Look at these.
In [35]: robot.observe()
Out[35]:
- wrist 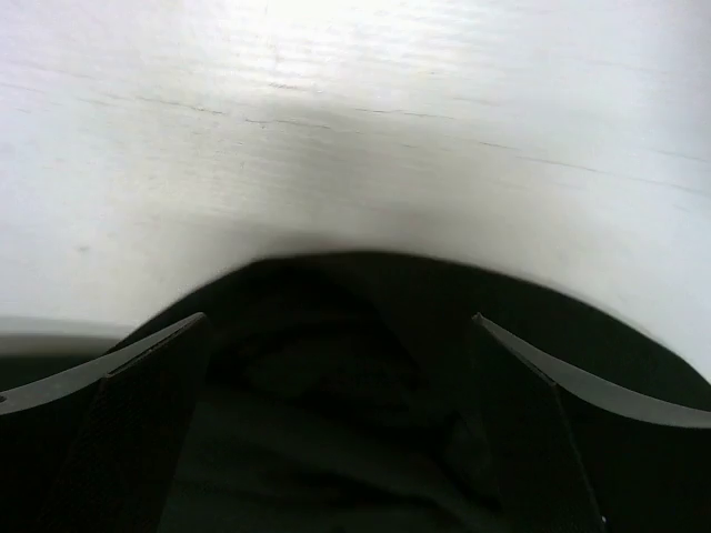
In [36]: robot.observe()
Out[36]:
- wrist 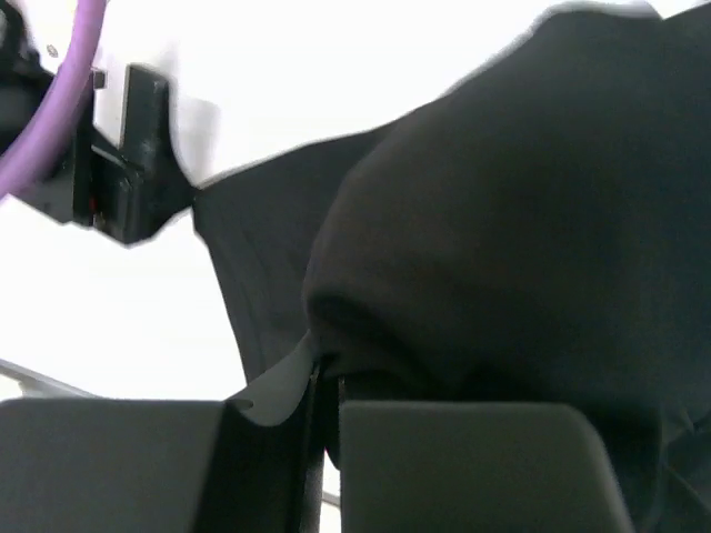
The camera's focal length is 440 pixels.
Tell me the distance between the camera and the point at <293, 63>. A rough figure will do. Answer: approximately 28cm
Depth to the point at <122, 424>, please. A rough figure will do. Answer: approximately 3cm
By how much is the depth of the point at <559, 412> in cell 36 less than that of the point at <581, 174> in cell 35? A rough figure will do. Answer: 17cm
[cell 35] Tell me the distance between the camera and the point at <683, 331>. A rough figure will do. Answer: approximately 24cm
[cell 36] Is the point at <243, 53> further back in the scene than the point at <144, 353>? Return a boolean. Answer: false
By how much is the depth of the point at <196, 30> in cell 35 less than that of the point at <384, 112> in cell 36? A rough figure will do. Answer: 9cm
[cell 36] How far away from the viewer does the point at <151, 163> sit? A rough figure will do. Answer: approximately 24cm
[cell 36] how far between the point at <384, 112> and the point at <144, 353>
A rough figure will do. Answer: approximately 32cm
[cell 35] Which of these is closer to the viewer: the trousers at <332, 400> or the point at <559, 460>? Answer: the point at <559, 460>
